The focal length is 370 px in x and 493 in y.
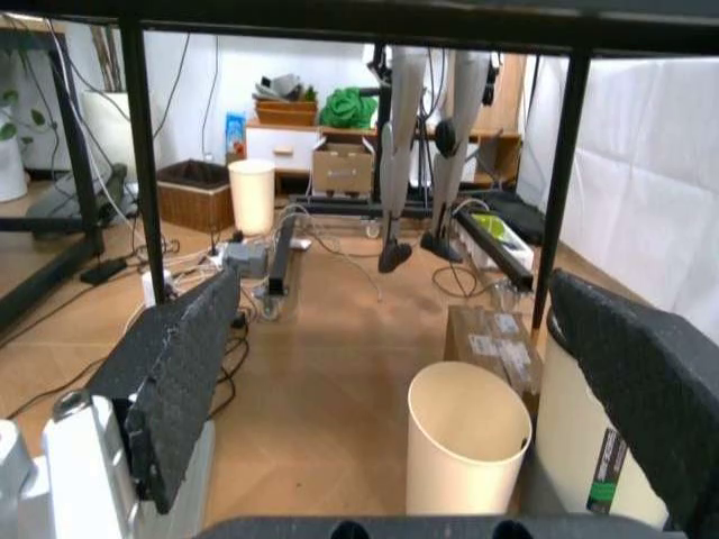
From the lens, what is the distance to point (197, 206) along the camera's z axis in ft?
6.339

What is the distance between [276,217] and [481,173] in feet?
4.605

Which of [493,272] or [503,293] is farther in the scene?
[493,272]

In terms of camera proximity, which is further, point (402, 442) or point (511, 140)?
point (511, 140)

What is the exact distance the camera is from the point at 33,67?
224.3 centimetres

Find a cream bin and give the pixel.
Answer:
(466, 447)

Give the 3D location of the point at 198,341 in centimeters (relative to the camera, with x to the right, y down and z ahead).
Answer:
(-4.1, 1.3, 9.3)

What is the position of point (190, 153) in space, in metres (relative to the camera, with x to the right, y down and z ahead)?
(-1.173, -0.643, 2.549)

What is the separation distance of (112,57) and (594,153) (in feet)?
8.883

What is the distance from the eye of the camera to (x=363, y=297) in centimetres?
153.4

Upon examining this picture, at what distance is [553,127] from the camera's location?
206.3 centimetres

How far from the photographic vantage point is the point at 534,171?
2.268 metres

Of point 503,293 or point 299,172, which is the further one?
point 299,172

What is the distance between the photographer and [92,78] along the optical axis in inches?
95.01

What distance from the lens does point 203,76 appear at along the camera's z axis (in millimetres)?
2424

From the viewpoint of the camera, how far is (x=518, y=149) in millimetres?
2425

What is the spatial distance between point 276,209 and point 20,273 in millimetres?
1209

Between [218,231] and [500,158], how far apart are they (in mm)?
1886
